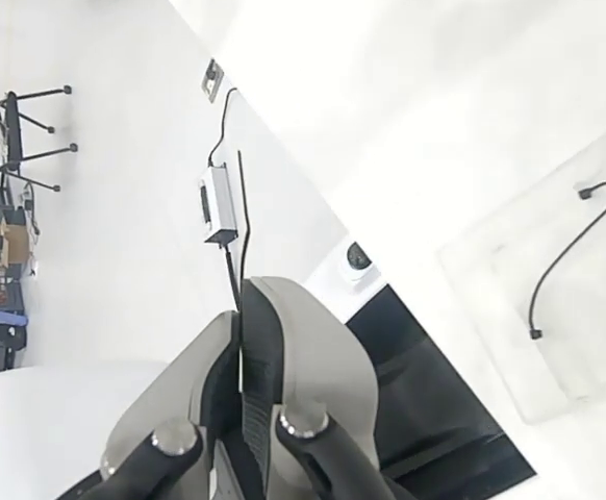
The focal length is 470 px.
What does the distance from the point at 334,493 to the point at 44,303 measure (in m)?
4.289

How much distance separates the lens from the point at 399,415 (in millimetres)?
709

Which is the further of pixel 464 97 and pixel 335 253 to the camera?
pixel 335 253

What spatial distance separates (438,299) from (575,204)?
0.086 metres

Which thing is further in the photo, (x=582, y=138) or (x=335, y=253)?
(x=335, y=253)

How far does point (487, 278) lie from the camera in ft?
0.908

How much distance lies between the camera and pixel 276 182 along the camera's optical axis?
4.829 ft

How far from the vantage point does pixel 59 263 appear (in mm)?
3368

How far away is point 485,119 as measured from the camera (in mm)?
285

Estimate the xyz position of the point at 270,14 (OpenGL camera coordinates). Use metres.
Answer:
(-0.033, 0.202, -0.432)

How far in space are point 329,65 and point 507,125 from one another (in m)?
0.154

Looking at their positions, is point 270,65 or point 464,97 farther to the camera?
point 270,65

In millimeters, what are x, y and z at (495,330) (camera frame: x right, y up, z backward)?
(104, -47, -271)

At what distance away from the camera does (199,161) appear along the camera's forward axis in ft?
5.990

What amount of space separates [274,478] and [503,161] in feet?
0.792

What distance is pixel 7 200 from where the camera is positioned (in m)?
3.764

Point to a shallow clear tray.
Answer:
(570, 399)

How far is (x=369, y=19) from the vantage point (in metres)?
0.351
